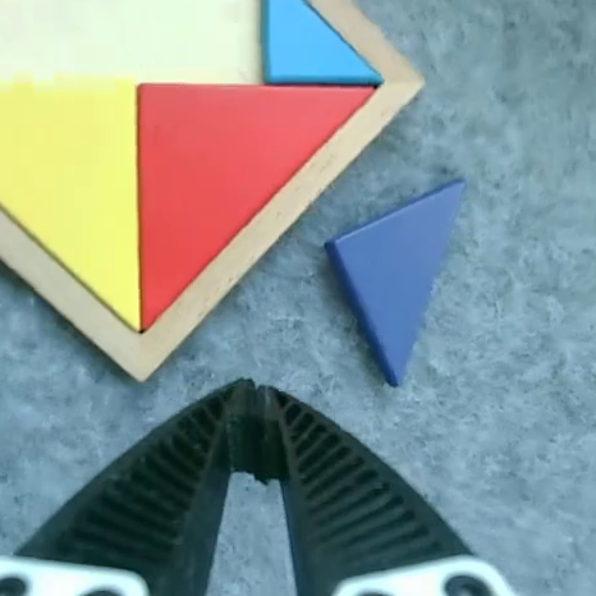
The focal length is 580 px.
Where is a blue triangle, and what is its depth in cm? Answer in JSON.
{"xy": [388, 260], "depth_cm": 16.7}
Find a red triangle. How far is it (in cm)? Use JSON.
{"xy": [220, 147], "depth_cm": 16.3}
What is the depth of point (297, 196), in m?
0.17
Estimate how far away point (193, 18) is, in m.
0.17
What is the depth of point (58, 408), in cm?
16.4
